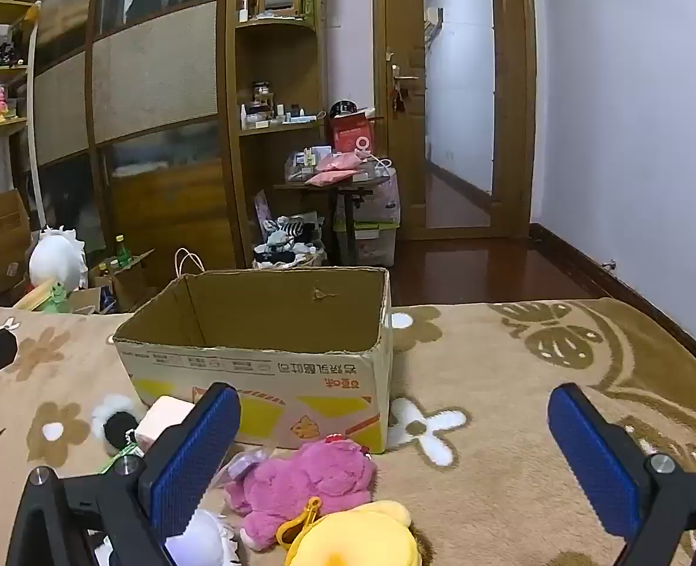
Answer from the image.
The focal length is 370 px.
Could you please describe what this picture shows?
A gripper with two blue-padded fingers is held over a bed or similar surface with a patterned blanket, where plush toys lie beside an open cardboard box in a home interior.

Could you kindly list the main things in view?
A cardboard box, pink and yellow plush toys, a flowered blanket, shelves, cabinet doors, a door with a glass panel, and gripper fingers.

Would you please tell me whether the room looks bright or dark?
Fairly bright indoor lighting

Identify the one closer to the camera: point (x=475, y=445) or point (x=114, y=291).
Point (x=475, y=445)

